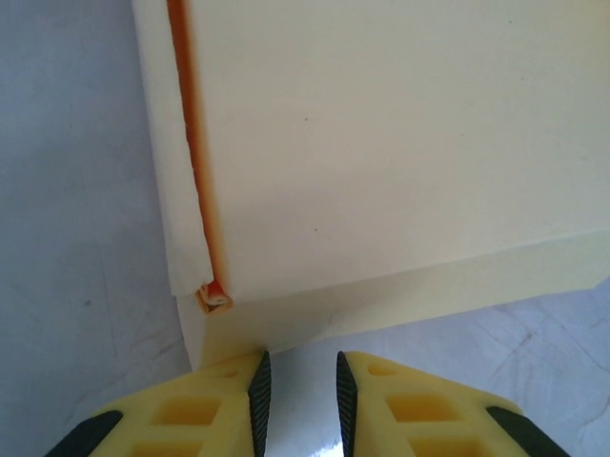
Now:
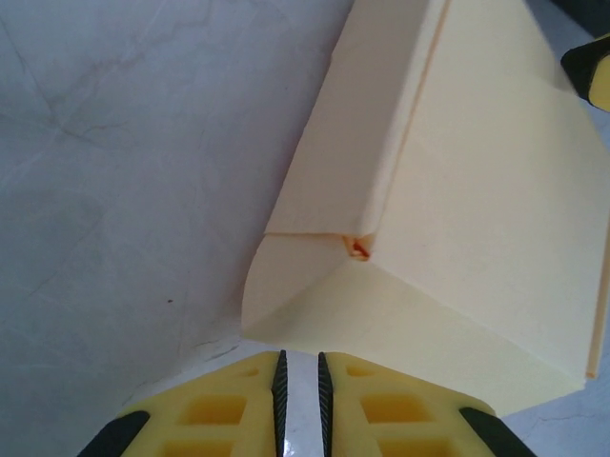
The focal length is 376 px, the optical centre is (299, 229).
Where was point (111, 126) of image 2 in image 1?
out of view
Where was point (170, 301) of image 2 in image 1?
[87, 303]
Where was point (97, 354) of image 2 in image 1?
[18, 378]
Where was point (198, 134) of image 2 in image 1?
[66, 113]
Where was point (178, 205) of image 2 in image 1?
[66, 197]
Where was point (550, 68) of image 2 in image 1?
out of view
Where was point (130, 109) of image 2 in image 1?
out of view
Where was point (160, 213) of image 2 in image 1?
[46, 212]
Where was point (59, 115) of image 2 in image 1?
out of view
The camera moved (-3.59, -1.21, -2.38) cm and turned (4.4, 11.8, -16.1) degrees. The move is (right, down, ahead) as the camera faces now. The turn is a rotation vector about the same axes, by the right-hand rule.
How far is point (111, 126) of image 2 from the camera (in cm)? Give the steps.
Match in image 1: out of view, so can't triangulate
Depth ≈ 9.0 cm
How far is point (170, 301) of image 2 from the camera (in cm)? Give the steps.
Match in image 1: (87, 303)
Lens distortion: small
Without the rotation = (87, 303) rotated by (-4.4, -11.8, 16.1) degrees = (-53, 263)
Parallax in x = -53 − 170 = -223 px
Pixels from centre = -53 − 299 = -352 px
Depth = (focal length × move right − pixels from centre × move ahead) ÷ parallax = (376 × (-3.59) − (-352) × (-2.38)) ÷ (-223) = (-1349.84 − 837.76) ÷ (-223) = -2187.6 ÷ (-223) = 9.8 cm
